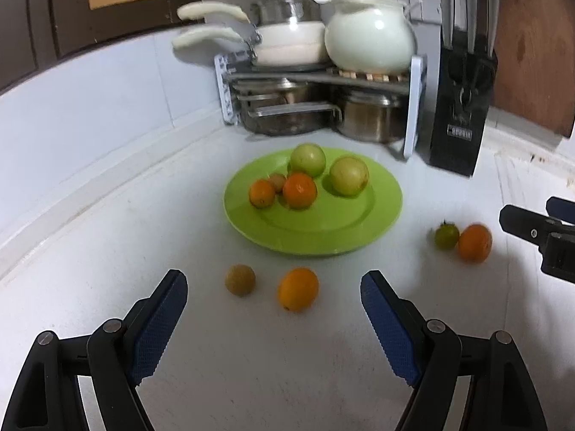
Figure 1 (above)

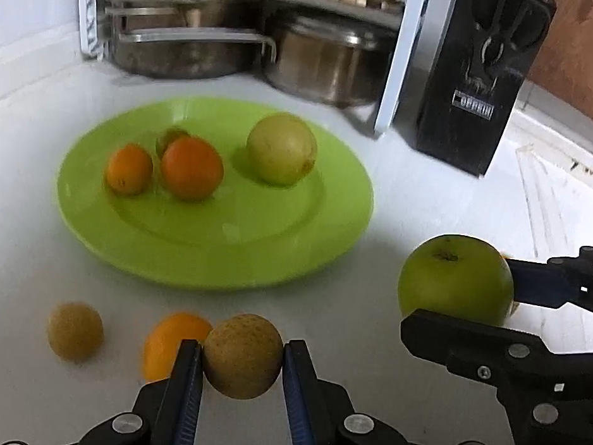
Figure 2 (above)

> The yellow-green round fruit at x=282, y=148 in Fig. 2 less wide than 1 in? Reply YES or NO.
NO
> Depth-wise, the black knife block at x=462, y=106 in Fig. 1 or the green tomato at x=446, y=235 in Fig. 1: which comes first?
The green tomato
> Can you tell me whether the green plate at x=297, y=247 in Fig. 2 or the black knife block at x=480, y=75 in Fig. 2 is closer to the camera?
The green plate
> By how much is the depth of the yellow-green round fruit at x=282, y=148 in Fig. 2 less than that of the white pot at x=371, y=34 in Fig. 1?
1.9 in
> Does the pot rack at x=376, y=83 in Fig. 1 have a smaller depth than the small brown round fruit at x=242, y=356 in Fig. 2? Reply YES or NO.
NO
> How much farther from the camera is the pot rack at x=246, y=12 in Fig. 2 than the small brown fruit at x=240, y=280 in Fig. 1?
6.7 in
